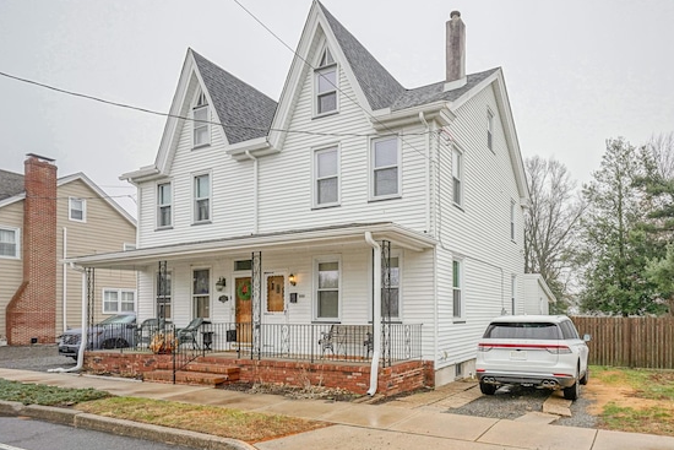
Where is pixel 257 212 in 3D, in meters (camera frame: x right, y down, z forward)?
(-2.32, -0.36, 15.35)

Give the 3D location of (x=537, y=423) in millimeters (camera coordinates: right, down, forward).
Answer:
(3113, 3082, 7984)

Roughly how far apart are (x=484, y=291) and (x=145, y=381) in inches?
396

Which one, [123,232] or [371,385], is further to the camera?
[123,232]

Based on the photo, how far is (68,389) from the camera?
1128 centimetres

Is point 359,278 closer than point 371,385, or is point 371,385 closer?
point 371,385

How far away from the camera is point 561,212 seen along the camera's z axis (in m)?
34.9

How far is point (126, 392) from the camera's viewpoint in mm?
11149

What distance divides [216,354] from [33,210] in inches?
665

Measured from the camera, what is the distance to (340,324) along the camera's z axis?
1341 centimetres

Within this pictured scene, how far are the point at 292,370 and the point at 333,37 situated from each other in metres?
8.68

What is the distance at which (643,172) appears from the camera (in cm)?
2453

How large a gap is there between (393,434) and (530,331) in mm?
4117

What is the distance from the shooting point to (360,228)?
10.6 meters

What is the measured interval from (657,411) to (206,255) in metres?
10.9

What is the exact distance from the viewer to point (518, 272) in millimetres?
20725

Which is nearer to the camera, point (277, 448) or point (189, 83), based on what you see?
point (277, 448)

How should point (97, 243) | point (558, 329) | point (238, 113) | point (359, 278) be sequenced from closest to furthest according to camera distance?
point (558, 329), point (359, 278), point (238, 113), point (97, 243)

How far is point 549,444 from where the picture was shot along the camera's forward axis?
263 inches

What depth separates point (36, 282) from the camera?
24.9 meters

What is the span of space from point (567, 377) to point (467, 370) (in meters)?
5.10

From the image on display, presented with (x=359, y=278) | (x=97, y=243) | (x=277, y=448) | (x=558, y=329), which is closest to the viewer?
(x=277, y=448)

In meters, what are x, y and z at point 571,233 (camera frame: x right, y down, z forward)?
(15.42, 0.56, 33.67)
